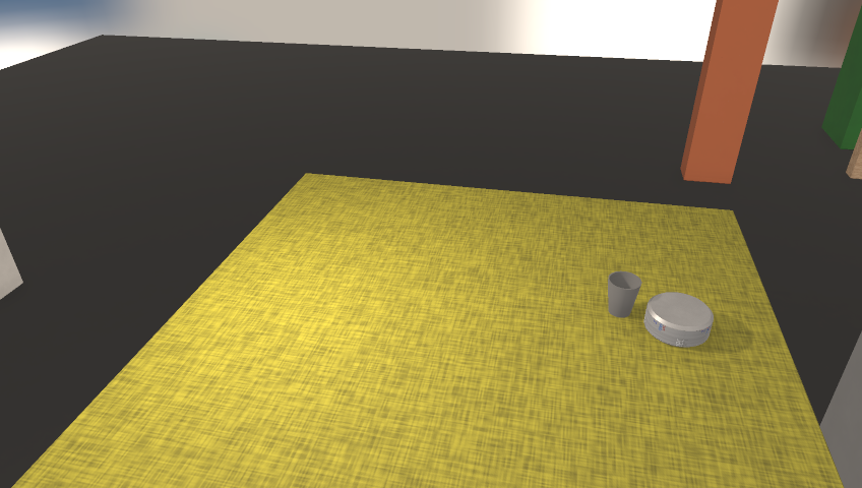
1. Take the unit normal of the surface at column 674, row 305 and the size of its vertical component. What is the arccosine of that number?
Approximately 0°
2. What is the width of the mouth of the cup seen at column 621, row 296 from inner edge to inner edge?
Approximately 4 cm
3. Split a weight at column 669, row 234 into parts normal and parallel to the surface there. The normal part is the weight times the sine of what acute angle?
Approximately 90°
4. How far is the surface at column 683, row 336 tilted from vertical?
Approximately 1°
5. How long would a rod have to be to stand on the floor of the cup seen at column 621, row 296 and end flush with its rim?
Approximately 5 cm
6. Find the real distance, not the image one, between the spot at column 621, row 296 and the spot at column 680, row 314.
Approximately 8 cm
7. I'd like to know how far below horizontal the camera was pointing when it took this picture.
Approximately 31°
